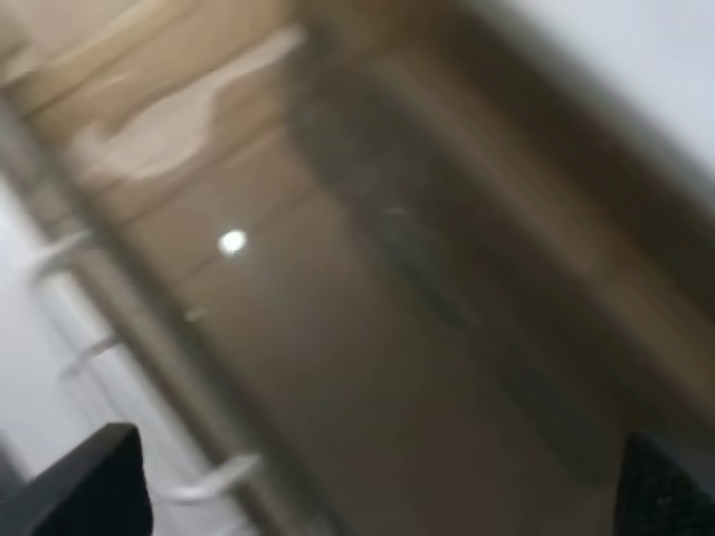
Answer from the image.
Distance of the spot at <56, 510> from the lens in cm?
8.9 centimeters
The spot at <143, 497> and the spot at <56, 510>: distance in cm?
1.4 centimeters
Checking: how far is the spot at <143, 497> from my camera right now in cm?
10.0 centimeters
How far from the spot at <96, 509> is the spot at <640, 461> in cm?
7.8 centimeters
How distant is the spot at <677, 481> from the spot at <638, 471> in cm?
0.8 centimeters
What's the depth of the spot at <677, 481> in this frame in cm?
9.3 centimeters
